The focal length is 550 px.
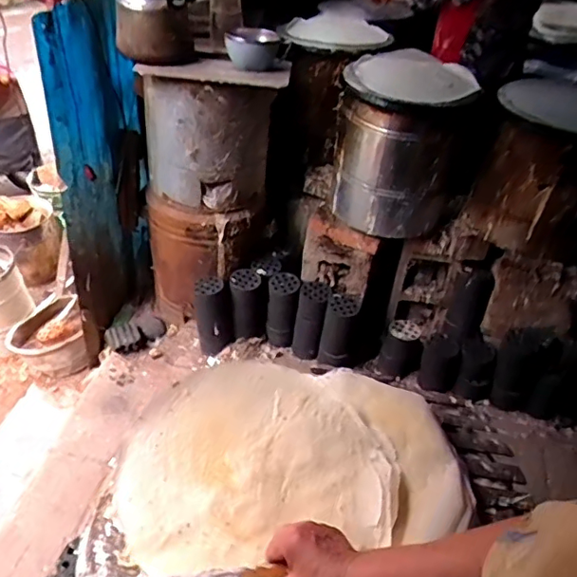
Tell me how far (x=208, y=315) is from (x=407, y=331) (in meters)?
0.65

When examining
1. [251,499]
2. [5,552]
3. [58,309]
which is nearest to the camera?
[251,499]

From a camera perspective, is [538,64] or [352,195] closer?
[352,195]

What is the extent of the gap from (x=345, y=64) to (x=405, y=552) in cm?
146.0

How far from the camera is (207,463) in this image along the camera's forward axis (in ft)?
2.42

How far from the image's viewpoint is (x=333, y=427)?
78.7 centimetres

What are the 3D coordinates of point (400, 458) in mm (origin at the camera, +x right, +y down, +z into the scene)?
(157, 239, 773)

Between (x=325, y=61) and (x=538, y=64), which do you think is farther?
(x=538, y=64)

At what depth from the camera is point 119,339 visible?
181.6cm

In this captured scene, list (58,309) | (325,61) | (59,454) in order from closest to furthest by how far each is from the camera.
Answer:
1. (59,454)
2. (325,61)
3. (58,309)

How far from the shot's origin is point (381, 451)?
769mm

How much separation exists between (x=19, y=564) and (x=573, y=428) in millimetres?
1623

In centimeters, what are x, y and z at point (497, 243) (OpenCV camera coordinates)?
(62.8, -13.5, 165.8)

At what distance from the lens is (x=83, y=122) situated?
1.52 m

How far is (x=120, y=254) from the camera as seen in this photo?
1.85 m

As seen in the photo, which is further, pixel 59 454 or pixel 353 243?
pixel 353 243

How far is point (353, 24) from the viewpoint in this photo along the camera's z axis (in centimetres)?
205.3

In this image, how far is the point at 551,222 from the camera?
1597mm

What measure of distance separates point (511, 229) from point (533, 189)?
0.13 metres

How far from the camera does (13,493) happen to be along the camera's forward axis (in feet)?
5.56

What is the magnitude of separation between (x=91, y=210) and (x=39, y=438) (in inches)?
30.76

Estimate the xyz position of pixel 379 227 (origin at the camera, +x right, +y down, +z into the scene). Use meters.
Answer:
(0.272, -0.184, 1.660)

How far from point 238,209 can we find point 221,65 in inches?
16.79
